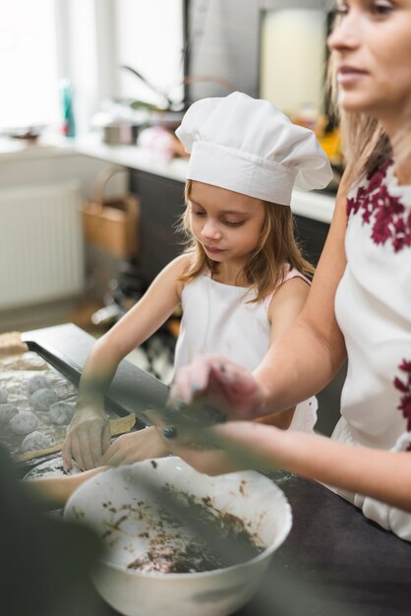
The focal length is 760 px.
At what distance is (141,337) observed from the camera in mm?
1417

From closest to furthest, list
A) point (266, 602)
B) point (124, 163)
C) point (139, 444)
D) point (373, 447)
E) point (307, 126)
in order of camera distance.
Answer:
point (266, 602) < point (139, 444) < point (373, 447) < point (307, 126) < point (124, 163)

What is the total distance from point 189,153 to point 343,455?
73 centimetres

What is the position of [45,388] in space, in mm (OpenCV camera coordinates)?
(-246, 123, 1175)

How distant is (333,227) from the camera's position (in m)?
1.14

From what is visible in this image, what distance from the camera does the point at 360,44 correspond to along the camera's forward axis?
2.73 ft

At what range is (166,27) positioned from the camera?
391 cm

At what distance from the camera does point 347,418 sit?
3.75 ft

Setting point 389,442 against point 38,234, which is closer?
point 389,442

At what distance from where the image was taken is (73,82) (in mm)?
4535

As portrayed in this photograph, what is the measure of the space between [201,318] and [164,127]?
87.1 inches

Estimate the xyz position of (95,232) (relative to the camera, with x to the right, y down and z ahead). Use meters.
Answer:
(-0.57, -0.39, 3.93)

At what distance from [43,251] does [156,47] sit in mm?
1236

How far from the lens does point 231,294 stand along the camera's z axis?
145 cm

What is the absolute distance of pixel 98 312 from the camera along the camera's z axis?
12.3ft

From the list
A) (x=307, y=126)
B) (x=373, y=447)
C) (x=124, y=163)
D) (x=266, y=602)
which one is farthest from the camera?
(x=124, y=163)

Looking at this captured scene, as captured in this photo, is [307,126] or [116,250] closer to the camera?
[307,126]

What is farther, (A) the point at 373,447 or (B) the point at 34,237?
(B) the point at 34,237

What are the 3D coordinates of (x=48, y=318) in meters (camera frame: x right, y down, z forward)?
(-0.87, 0.06, 4.25)

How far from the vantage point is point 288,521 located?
854 mm

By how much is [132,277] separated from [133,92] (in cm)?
122

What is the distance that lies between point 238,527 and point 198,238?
58 cm

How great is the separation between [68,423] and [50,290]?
129 inches
